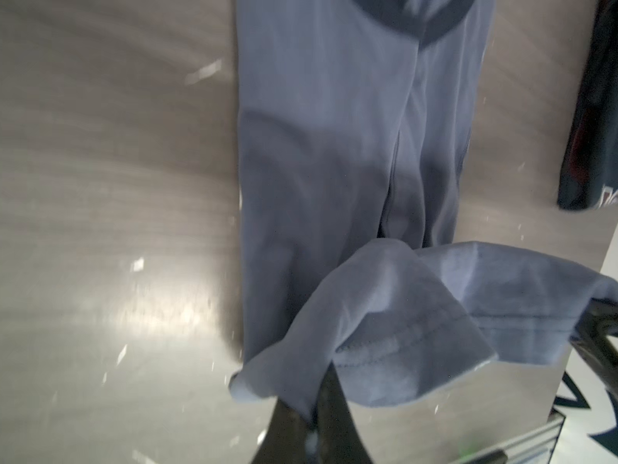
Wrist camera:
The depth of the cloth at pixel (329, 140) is 19 cm.
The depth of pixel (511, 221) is 32 cm.
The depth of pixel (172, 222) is 16 cm.
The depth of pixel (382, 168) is 21 cm.
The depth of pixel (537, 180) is 33 cm.
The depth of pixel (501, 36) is 25 cm.
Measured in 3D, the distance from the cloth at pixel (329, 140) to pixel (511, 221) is 27 cm.
